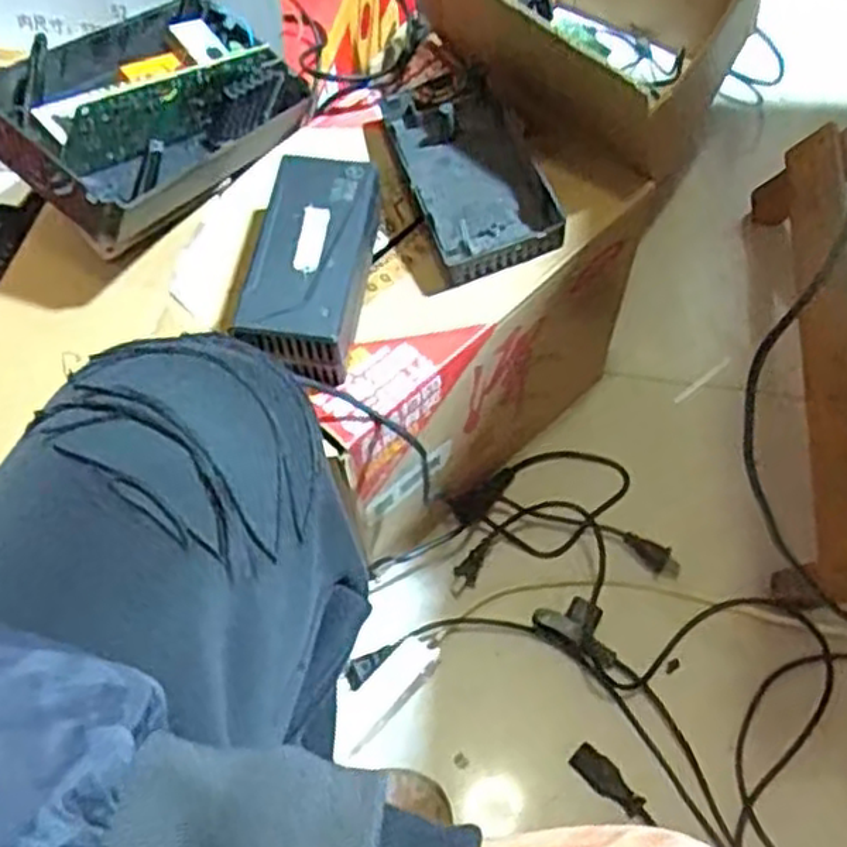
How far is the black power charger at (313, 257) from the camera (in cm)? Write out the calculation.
Edges: (352, 160), (298, 375)
Physical size ~ 15.2 cm
Size in pixels = sqrt((352 - 298)**2 + (375 - 160)**2) = 222 px
Focal length ~ 890 px
Depth = focal length * physical size / size in pixels = 890 * 15.2 / 222 = 60.9 cm
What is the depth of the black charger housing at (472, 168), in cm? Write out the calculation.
Edges: (400, 92), (479, 279)
Physical size ~ 15.6 cm
Size in pixels = sqrt((479 - 400)**2 + (279 - 92)**2) = 203 px
Depth = focal length * physical size / size in pixels = 890 * 15.6 / 203 = 68.4 cm
